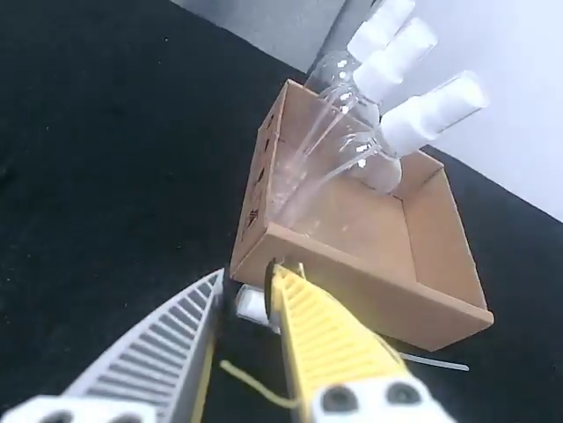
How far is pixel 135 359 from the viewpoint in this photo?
0.287 feet

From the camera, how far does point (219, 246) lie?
0.802 feet

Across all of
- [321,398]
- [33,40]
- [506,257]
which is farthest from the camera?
[506,257]

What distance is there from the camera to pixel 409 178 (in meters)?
0.358

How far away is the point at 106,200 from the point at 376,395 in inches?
7.55

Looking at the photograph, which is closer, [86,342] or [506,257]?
[86,342]

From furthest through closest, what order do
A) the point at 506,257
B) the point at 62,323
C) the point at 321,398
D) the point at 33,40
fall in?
the point at 506,257 → the point at 33,40 → the point at 62,323 → the point at 321,398

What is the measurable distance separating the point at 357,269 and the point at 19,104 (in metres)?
0.217

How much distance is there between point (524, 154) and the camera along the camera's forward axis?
565mm

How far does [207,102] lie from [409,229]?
0.673 ft

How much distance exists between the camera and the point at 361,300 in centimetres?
23.6

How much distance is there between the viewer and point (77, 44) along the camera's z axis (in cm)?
29.0

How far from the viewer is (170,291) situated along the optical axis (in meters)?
0.212

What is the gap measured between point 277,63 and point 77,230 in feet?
0.934

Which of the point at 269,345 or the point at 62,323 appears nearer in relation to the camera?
the point at 62,323

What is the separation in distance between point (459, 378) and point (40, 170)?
11.61 inches

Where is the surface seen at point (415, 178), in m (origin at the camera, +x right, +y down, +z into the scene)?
(0.129, -0.025, 0.359)

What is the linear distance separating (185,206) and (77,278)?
0.076 m

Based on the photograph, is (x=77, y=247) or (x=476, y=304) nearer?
(x=77, y=247)

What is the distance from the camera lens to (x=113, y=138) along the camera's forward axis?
25.3 centimetres

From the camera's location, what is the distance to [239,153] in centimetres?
30.3

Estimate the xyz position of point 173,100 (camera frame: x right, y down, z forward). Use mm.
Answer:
(-74, -79, 302)

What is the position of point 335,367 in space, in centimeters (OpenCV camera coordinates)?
(1.4, 3.4, 8.5)
